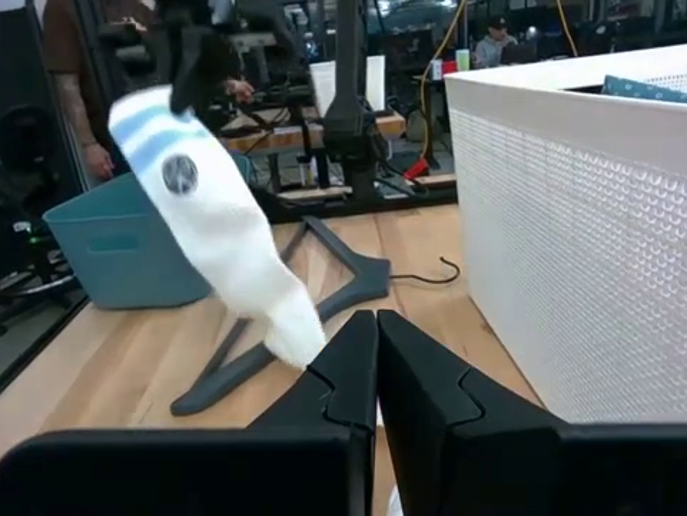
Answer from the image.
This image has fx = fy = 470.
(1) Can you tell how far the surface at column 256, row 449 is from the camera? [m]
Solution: 0.034
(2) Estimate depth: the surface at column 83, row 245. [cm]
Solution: 50.5
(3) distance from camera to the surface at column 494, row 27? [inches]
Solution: 176.9
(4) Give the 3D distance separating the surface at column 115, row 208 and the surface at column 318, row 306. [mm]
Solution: 349
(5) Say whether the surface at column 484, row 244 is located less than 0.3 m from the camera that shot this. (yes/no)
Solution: no
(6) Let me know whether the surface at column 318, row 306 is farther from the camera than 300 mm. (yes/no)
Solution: yes
